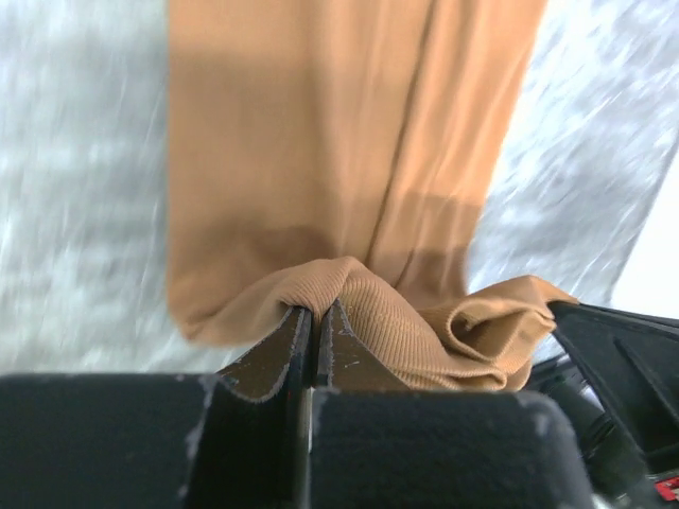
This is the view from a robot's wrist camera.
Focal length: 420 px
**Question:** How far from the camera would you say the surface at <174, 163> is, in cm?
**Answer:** 17 cm

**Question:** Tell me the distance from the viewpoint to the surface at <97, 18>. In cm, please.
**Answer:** 14 cm

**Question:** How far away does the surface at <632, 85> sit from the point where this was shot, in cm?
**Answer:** 32 cm

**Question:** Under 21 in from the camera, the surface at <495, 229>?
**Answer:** yes

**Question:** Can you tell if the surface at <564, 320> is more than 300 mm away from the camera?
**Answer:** no

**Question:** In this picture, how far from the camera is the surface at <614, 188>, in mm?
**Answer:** 378 mm

